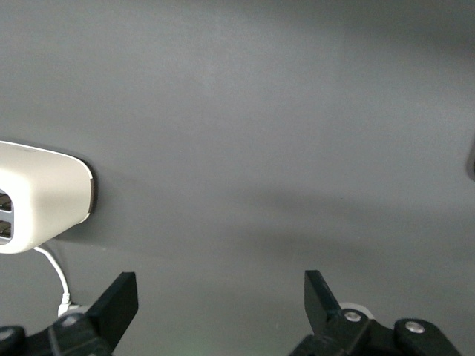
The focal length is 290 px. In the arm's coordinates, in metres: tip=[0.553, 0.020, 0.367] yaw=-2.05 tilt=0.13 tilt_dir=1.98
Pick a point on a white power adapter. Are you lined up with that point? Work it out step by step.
White power adapter: pixel (47, 185)
Where the gripper would land: (250, 176)
Offset right in the image: about -0.299 m
Offset up in the image: about 0.011 m (measured in the arm's xy plane; from this camera angle, the point appears below the landing spot)
Image right, in the arm's axes = (cos(yaw), sin(yaw)) = (cos(-2.05), sin(-2.05)) = (-0.461, -0.887)
Image up, in the arm's axes = (-sin(yaw), cos(yaw)) = (0.887, -0.461)
Move = offset right * image right + offset up * image up = -0.299 * (-0.461, -0.887) + 0.011 * (0.887, -0.461) = (0.148, 0.260) m
Target = tip + move = (0.553, 0.020) + (0.148, 0.260) = (0.701, 0.280) m
Distance to move = sqrt(0.148^2 + 0.260^2) = 0.299 m
Lined up (within 0.02 m)? 0.299 >= 0.02, so no
